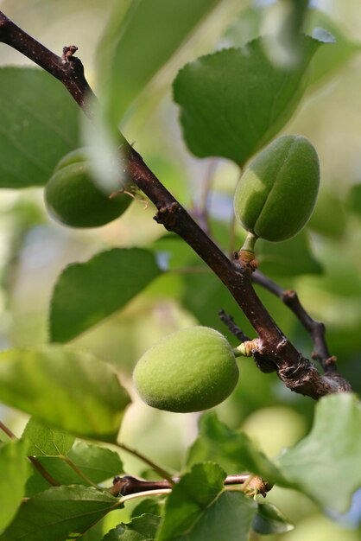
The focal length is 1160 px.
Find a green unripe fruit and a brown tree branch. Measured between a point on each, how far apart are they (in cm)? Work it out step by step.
Green unripe fruit: pixel (186, 371), depth ~ 36.6 cm
Brown tree branch: pixel (151, 486), depth ~ 38.2 cm
Gap in the image plane ~ 4.1 cm
Depth gap = 38.2 - 36.6 = 1.6 cm
Distance = sqrt(gap in the image plane**2 + depth gap**2) = sqrt(4.1**2 + 1.6**2) = 4.4 cm
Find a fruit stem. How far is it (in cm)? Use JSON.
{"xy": [248, 253], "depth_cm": 39.5}
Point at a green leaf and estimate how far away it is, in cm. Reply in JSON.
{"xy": [237, 99], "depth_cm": 43.9}
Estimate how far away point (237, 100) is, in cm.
44.0
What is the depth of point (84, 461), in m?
0.398
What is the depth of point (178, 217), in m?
0.369
